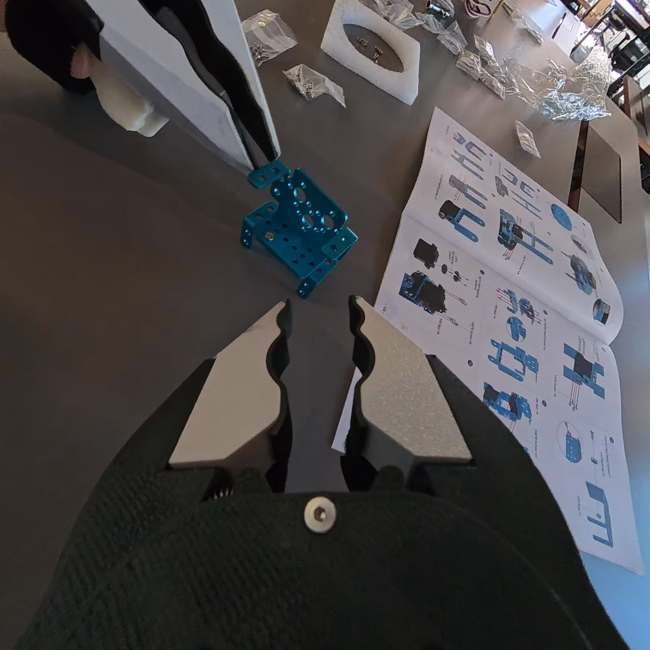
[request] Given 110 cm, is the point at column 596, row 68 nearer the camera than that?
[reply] Yes.
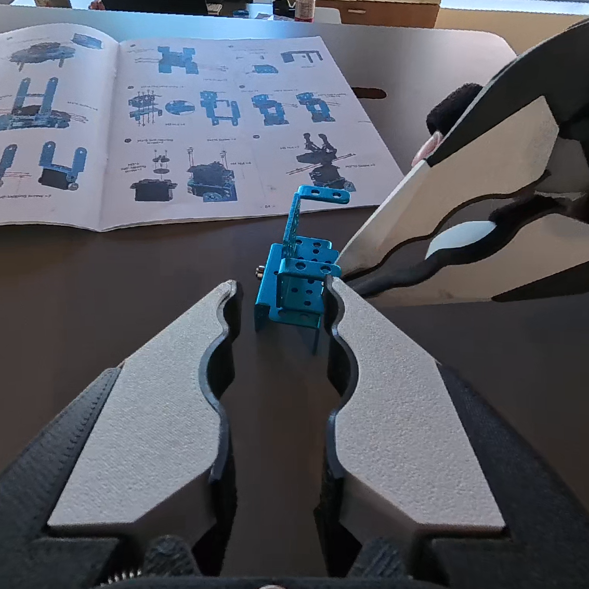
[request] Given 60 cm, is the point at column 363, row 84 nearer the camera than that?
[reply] Yes.
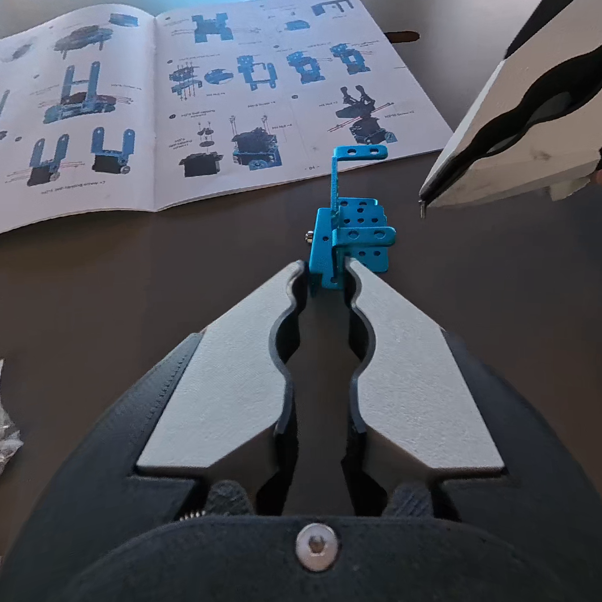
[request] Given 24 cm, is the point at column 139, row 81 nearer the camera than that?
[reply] No.
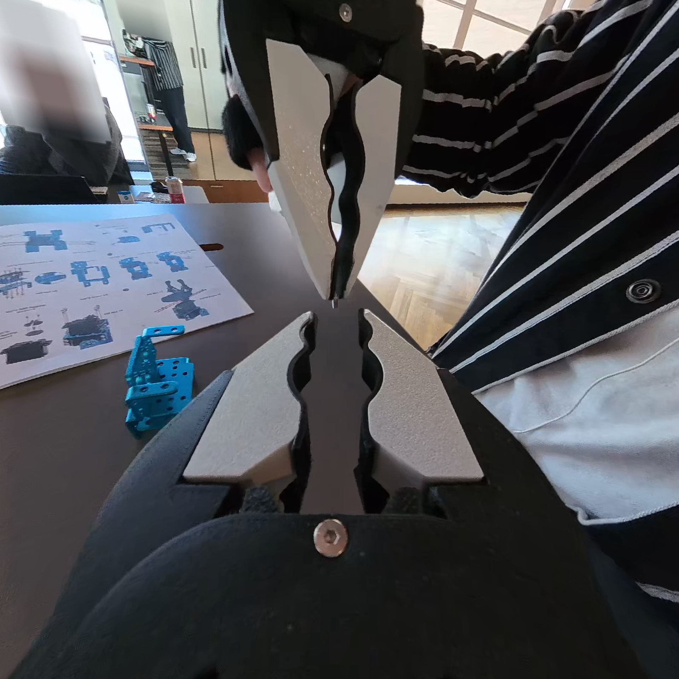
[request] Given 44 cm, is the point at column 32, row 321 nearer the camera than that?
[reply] Yes.
